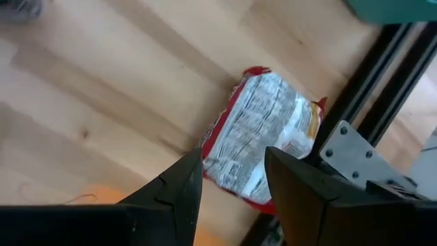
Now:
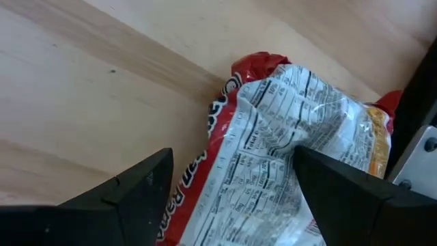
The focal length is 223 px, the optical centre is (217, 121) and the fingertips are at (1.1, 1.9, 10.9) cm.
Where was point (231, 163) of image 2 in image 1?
[237, 114]
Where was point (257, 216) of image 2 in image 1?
[249, 147]
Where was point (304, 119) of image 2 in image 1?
[279, 97]
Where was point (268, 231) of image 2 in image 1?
[253, 158]
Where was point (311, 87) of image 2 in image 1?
[282, 84]
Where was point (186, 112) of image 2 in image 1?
[215, 92]
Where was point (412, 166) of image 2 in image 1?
[333, 142]
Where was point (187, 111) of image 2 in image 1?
[216, 91]
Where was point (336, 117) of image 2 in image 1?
[293, 101]
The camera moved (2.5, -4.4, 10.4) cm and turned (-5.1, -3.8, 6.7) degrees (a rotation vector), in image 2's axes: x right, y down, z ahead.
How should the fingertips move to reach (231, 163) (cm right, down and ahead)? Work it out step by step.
In image 1: (237, 114)
Lens distortion: small
Without the rotation = (237, 114) rotated by (5.1, 3.8, -6.7) degrees = (250, 91)
Parallax in y = 91 − 163 = -72 px
Pixels from centre = 91 − 121 = -30 px
Depth = (focal length × move down − pixels from centre × move ahead) / parallax = (223 × (-4.4) − (-30) × 10.4) / (-72) = (-981.2 − (-312)) / (-72) = -669.2 / (-72) = 9.3 cm
Right of the camera = (x − centre x) × depth / focal length = (231 − 217) × 9.3 / 223 = 0.6 cm
Down from the camera = (y − centre y) × depth / focal length = (163 − 121) × 9.3 / 223 = 1.8 cm
From the fingertips = (right, down, depth) − fingertips = (0.6, 1.8, 9.3) − (1.1, 1.9, 10.9) = (-0.5, -0.1, -1.6) cm
Between the fingers? yes
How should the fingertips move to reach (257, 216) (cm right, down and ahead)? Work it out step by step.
In image 1: (249, 147)
Lens distortion: small
Without the rotation = (249, 147) rotated by (5.1, 3.8, -6.7) degrees = (266, 122)
Parallax in y = 122 − 216 = -94 px
Pixels from centre = 122 − 121 = 1 px
Depth = (focal length × move down − pixels from centre × move ahead) / parallax = (223 × (-4.4) − 1 × 10.4) / (-94) = (-981.2 − 10.4) / (-94) = -991.6 / (-94) = 10.5 cm
Right of the camera = (x − centre x) × depth / focal length = (257 − 217) × 10.5 / 223 = 1.9 cm
Down from the camera = (y − centre y) × depth / focal length = (216 − 121) × 10.5 / 223 = 4.5 cm
From the fingertips = (right, down, depth) − fingertips = (1.9, 4.5, 10.5) − (1.1, 1.9, 10.9) = (0.8, 2.6, -0.4) cm
Between the fingers? no
